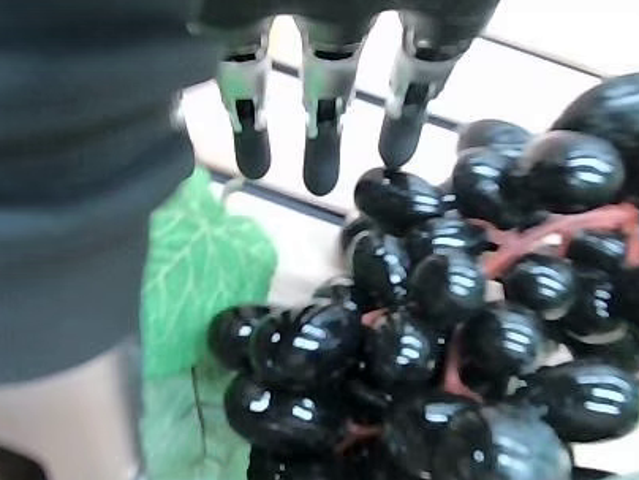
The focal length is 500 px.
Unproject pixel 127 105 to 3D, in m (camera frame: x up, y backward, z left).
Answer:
(0.014, -0.051, 0.020)

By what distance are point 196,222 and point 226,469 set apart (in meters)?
0.085

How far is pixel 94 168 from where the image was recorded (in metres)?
0.053

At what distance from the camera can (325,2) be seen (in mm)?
80

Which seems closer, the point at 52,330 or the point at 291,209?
the point at 52,330

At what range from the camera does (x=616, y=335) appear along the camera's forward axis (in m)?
0.132

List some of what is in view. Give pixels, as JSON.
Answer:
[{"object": "black grapes", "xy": [500, 360]}, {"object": "green leaf", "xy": [190, 347]}]

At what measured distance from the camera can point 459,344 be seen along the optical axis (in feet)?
0.396

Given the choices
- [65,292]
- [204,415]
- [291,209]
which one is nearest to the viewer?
[65,292]

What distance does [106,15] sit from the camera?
46 mm

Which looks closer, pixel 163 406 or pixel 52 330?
pixel 52 330

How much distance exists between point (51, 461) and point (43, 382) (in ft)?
0.044

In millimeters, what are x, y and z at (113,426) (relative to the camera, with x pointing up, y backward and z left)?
(-27, -68, 30)

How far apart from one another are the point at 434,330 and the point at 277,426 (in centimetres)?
4.5

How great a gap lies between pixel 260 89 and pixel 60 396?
0.330 feet

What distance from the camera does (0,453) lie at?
0.062 meters

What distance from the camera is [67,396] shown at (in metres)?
0.062

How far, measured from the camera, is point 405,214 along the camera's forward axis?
0.540 feet
